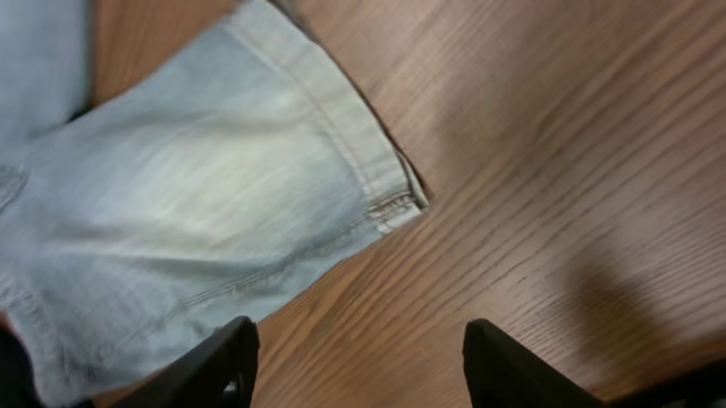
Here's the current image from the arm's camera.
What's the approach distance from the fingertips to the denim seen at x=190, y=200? 221 mm along the approach axis.
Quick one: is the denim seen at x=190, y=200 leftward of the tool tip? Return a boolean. True
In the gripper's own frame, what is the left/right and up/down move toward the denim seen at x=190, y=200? It's 150 mm to the left and 60 mm down in the gripper's frame.
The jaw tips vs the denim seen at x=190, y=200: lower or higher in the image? In the image, the jaw tips appear lower than the denim seen at x=190, y=200.
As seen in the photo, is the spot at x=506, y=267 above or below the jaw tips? The spot at x=506, y=267 appears above the jaw tips in the photo.
